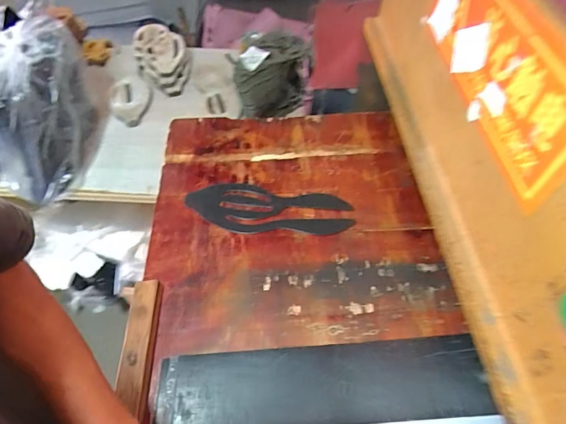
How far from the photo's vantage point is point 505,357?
406mm

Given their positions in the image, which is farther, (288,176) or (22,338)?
(288,176)

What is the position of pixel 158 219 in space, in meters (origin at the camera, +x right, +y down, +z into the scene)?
(-0.202, 0.012, 0.628)

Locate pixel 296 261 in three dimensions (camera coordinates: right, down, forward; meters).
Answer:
(0.020, 0.075, 0.583)

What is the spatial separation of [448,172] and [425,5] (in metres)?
0.271

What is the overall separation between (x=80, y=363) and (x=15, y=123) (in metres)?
0.519

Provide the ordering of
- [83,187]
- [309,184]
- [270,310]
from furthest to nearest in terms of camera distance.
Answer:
[83,187], [309,184], [270,310]

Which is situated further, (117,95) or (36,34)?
(117,95)

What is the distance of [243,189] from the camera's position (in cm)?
66.3

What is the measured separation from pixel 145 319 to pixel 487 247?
435 millimetres

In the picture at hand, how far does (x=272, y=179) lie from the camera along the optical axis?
2.229 ft

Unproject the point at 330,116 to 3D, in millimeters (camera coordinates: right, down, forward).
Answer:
(93, -188, 762)

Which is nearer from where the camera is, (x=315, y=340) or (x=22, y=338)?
(x=22, y=338)

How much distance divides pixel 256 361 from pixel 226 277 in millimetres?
131

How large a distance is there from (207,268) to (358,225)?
0.244 metres

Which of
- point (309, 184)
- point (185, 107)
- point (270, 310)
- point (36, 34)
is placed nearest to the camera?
point (270, 310)

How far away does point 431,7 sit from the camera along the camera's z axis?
584mm

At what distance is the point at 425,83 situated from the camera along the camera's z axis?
556mm

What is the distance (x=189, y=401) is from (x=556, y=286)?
0.410 m

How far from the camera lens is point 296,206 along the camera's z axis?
64.0cm

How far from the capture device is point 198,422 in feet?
1.485

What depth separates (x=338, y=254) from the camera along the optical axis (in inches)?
23.15

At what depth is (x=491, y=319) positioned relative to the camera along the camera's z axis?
431 millimetres
